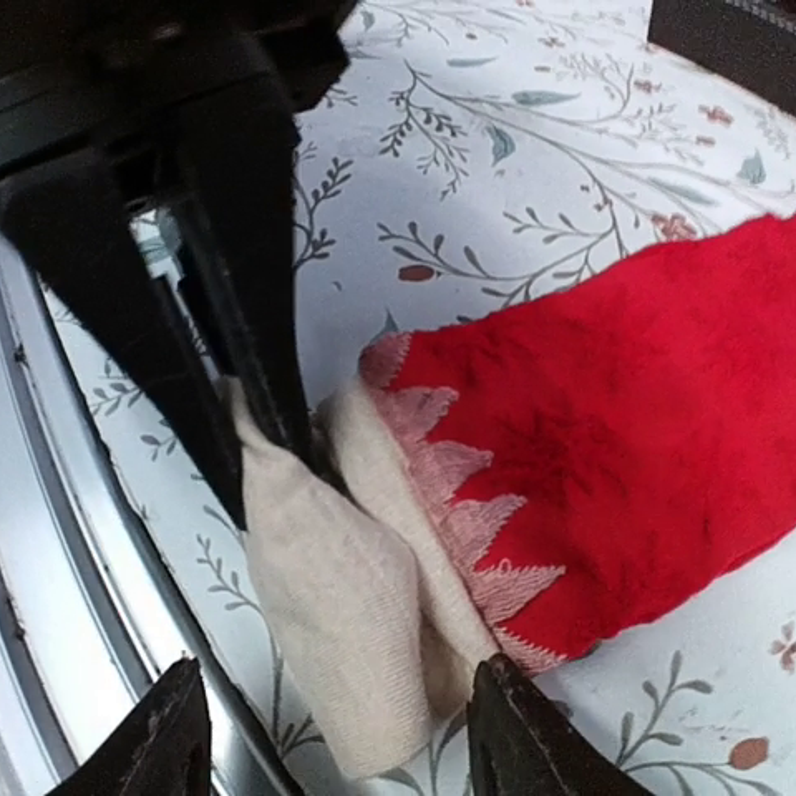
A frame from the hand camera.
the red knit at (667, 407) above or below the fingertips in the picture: above
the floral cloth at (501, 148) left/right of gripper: right
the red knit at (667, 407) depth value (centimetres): 11
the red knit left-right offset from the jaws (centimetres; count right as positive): 7
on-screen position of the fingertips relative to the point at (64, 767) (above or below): above
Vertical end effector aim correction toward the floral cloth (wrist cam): up
